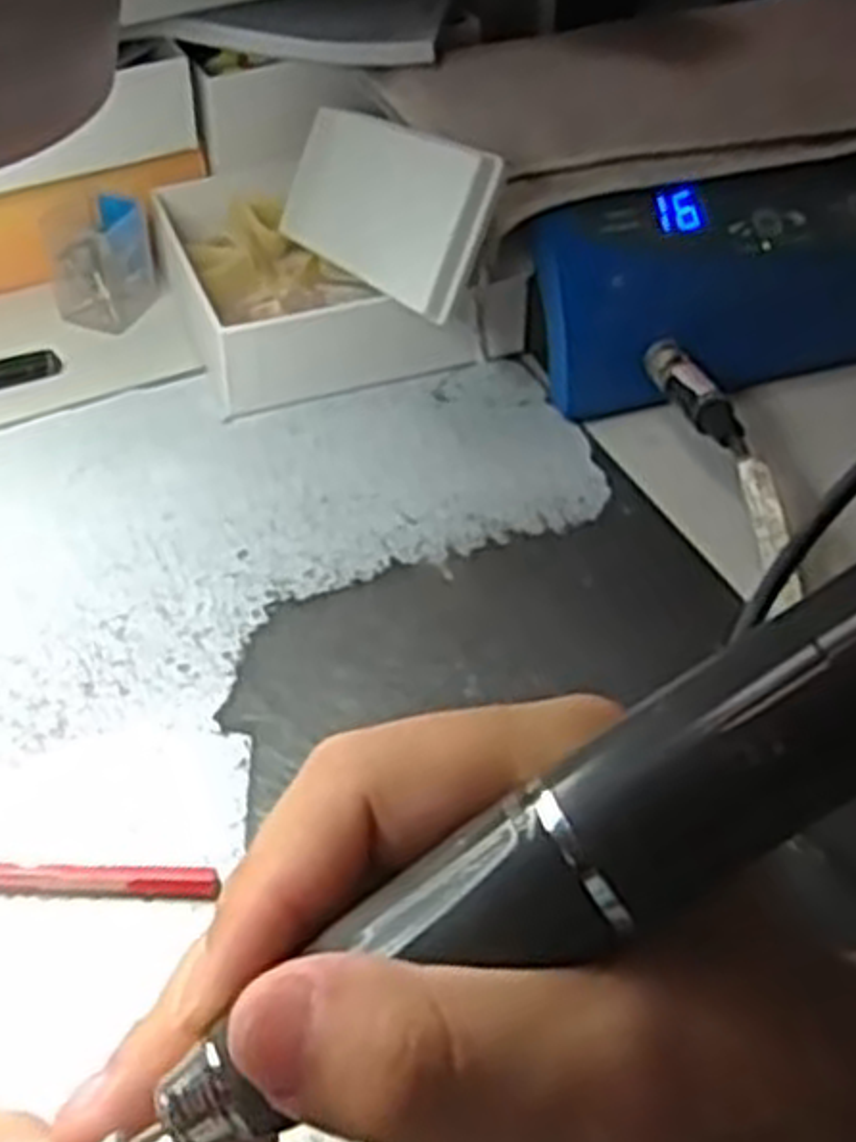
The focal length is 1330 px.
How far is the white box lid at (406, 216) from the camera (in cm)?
51.5
